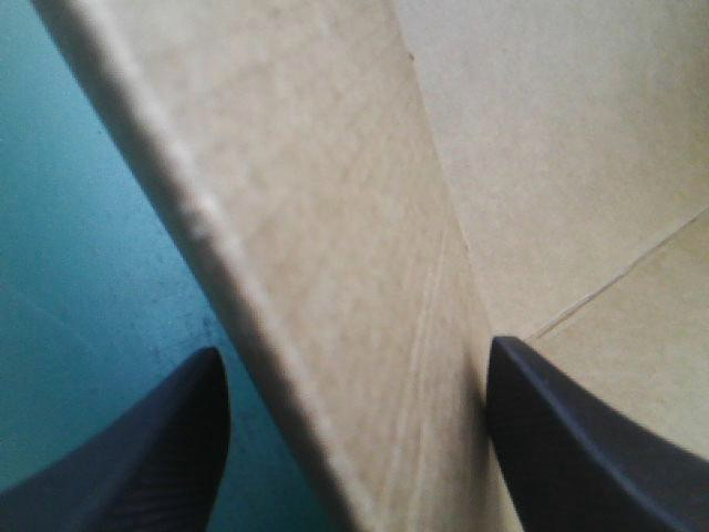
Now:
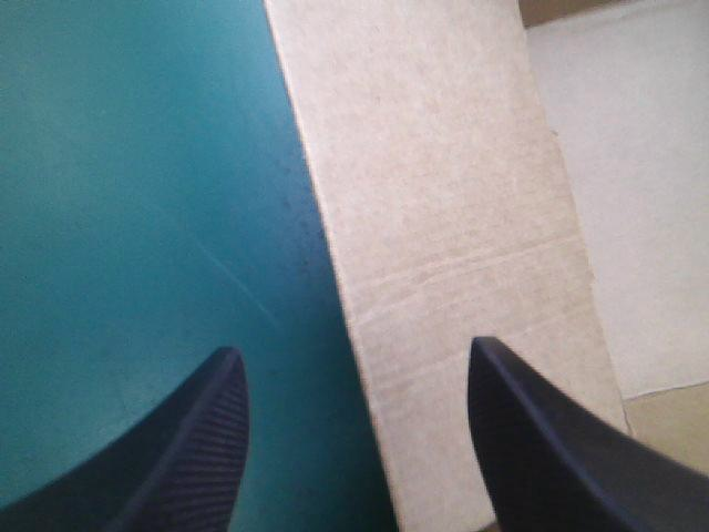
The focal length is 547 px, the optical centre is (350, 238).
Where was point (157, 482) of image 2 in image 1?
on the gripper
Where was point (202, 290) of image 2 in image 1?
[21, 330]
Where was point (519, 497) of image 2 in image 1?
on the gripper
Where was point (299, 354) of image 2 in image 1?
[114, 368]
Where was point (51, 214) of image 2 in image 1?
out of view
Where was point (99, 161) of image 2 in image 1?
out of view
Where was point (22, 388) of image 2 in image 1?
out of view
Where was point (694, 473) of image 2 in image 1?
on the gripper
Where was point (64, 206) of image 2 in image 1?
out of view
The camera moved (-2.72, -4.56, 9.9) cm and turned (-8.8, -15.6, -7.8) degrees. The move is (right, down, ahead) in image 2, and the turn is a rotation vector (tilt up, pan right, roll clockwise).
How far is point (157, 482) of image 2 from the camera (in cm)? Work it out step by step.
Match in image 1: it moves with the camera, so can't triangulate
Estimated depth ≈ 7.1 cm
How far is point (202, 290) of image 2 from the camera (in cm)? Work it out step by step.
Match in image 1: (21, 330)
Lens distortion: small
Without the rotation = (21, 330) rotated by (8.8, 15.6, 7.8) degrees = (198, 209)
Parallax in y = 209 - 290 = -81 px
Pixels from centre = 209 - 238 = -29 px
Depth = (focal length * move down - pixels from centre * move ahead) / parallax = (547 * (-4.56) - (-29) * 9.9) / (-81) = (-2494.32 - (-287.1)) / (-81) = -2207.22 / (-81) = 27.2 cm
